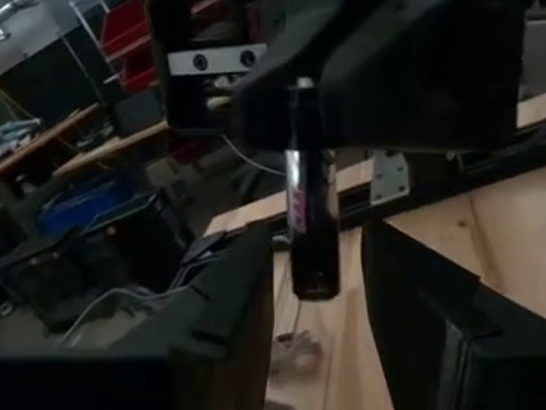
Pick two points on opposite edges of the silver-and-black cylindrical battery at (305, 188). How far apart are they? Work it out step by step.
True span ≈ 1.0 cm
Edge pixels: (286, 189), (334, 188)
Apparent span = √((334 - 286)² + (189 - 188)²) = 48 px
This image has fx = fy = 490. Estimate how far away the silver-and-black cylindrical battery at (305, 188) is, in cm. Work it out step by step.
Depth = focal length × true span / apparent span = 490 × 1.0 / 48 = 10.2 cm
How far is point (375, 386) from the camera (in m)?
0.380
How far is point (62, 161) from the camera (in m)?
3.535
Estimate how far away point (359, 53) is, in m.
0.093
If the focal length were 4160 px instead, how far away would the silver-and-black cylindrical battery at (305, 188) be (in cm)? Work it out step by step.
Depth = focal length × true span / apparent span = 4160 × 1.0 / 48 = 86.7 cm
